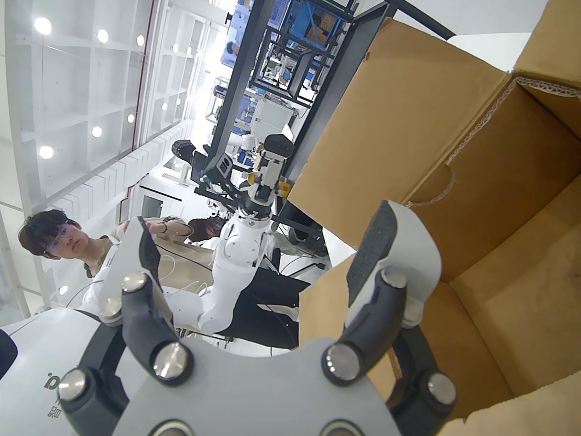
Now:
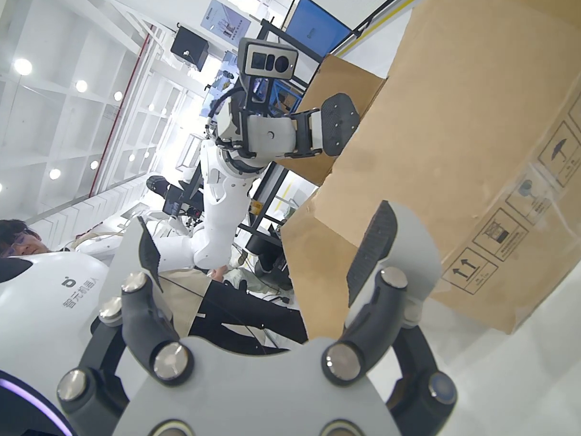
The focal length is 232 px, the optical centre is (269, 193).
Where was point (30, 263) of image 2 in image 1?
[14, 345]
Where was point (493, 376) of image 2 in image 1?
out of view
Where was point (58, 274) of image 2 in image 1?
[38, 366]
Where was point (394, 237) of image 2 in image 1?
on the gripper
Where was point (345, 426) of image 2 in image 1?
on the gripper
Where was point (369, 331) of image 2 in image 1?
on the gripper
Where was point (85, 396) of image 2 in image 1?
on the gripper
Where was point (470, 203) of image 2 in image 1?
out of view
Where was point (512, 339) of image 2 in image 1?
out of view
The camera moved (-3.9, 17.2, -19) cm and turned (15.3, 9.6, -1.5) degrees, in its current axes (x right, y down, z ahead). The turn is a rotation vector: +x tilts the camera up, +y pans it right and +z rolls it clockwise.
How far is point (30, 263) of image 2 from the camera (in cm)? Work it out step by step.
Match in image 1: (14, 345)
Lens distortion: too large to triangulate
Depth by eye ≈ 37.4 cm
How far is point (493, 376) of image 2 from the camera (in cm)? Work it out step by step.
Match in image 1: out of view, so can't triangulate
Depth by eye ≈ 22.6 cm
